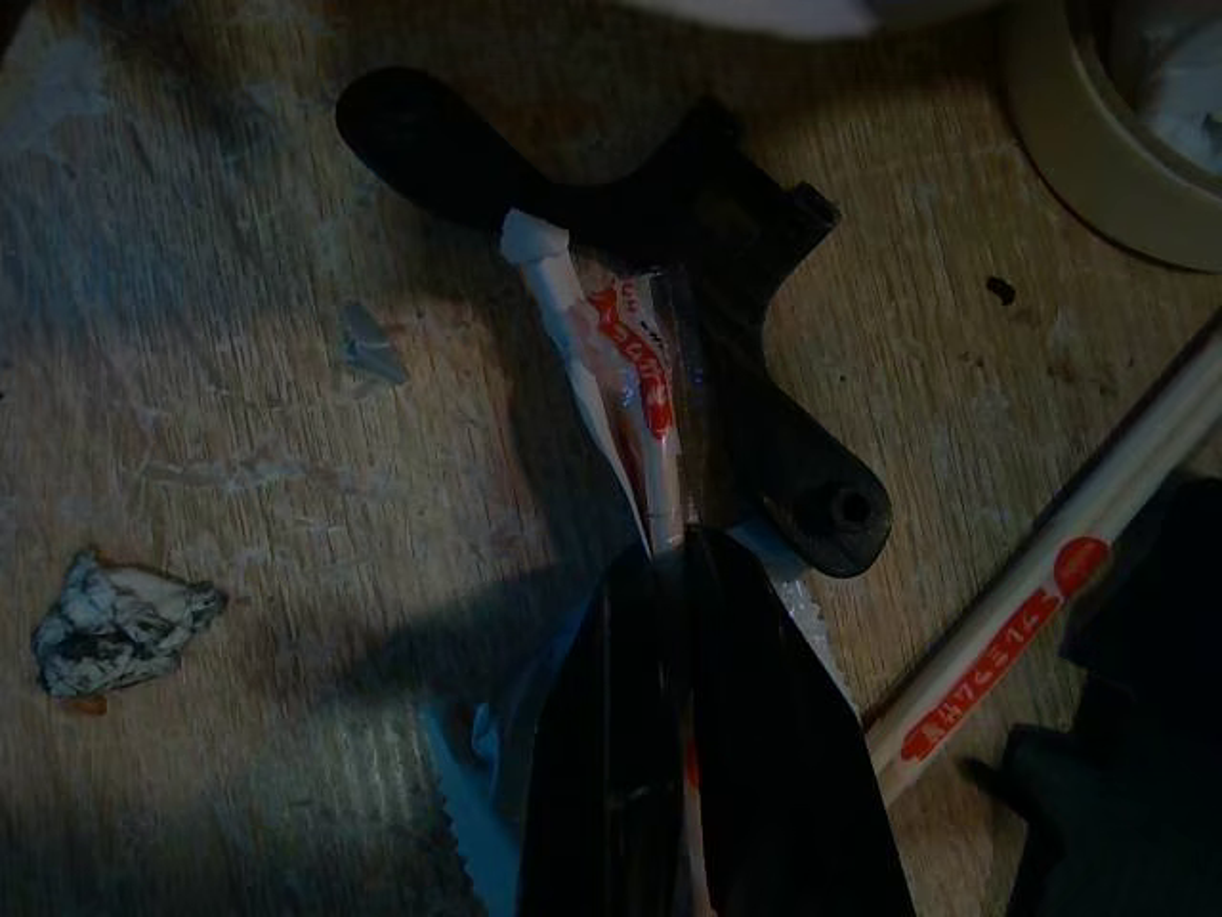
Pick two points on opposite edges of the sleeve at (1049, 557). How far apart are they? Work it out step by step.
Real span: about 1.4 cm
Edge pixels: (1029, 541), (1086, 589)
Span in the image = sqrt((1086 - 1029)^2 + (589 - 541)^2) = 75 px
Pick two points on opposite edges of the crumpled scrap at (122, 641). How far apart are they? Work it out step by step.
Real span: about 2.3 cm
Edge pixels: (109, 691), (143, 566)
Span in the image = sqrt((143 - 109)^2 + (691 - 566)^2) = 130 px
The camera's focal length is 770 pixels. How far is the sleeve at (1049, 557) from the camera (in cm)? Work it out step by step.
Depth = focal length * real span / span in the image = 770 * 1.4 / 75 = 14.4 cm
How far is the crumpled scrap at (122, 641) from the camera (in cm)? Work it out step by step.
Depth = focal length * real span / span in the image = 770 * 2.3 / 130 = 13.6 cm
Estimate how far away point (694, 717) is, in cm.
7.7
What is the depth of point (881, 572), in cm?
15.0
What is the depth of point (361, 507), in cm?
14.7
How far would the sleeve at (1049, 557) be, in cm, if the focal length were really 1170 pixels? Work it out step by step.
Depth = focal length * real span / span in the image = 1170 * 1.4 / 75 = 21.8 cm
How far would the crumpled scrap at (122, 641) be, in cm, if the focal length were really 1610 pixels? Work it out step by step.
Depth = focal length * real span / span in the image = 1610 * 2.3 / 130 = 28.5 cm
